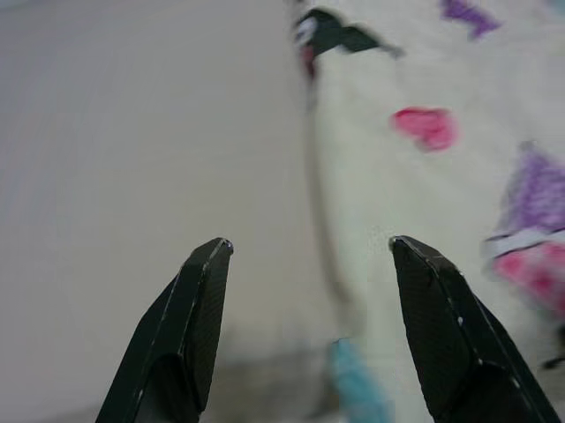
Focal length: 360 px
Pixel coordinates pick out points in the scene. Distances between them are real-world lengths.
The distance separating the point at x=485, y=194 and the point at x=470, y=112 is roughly 12.3 cm.
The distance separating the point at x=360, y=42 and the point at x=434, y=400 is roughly 48.6 cm.
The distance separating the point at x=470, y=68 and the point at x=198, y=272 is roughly 50.6 cm.
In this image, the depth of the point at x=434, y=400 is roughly 8.0 cm.
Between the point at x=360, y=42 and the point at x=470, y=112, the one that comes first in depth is the point at x=470, y=112.
